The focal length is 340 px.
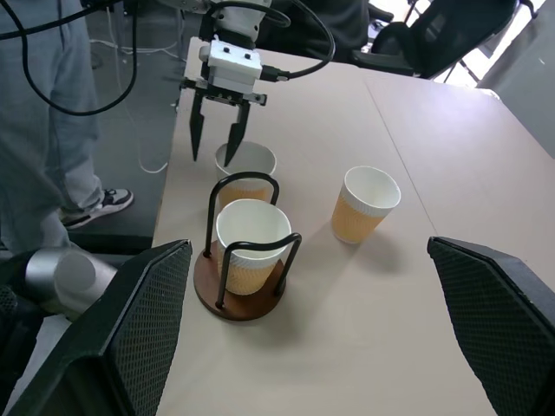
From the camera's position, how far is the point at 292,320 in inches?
14.81

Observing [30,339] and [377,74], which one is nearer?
[30,339]

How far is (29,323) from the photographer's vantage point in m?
0.37

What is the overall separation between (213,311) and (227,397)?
83 mm

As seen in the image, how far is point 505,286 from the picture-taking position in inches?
2.79

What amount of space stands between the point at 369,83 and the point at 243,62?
1.755 feet

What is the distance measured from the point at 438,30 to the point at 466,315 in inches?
54.63

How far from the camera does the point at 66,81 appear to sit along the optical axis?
73.4cm

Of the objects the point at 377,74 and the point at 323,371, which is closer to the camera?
the point at 323,371

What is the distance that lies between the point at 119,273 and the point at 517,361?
8.5 cm

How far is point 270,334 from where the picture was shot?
1.184ft

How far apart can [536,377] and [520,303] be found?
14mm

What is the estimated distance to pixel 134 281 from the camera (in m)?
0.07

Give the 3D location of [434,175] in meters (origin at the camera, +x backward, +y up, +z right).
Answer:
(-0.600, 0.058, 0.283)

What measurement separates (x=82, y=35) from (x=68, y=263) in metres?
0.55

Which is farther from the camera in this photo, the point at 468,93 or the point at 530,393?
the point at 468,93

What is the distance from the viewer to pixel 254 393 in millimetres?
321

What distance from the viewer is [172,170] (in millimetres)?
476

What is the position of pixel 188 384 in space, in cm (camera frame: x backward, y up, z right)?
(-31.5, -16.3, -7.8)

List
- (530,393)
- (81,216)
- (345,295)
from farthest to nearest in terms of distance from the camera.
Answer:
(81,216) → (345,295) → (530,393)

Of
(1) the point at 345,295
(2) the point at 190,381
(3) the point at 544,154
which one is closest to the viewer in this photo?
(2) the point at 190,381

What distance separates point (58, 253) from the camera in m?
0.42

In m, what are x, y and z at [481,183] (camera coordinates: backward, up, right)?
(-0.617, 0.046, 0.379)
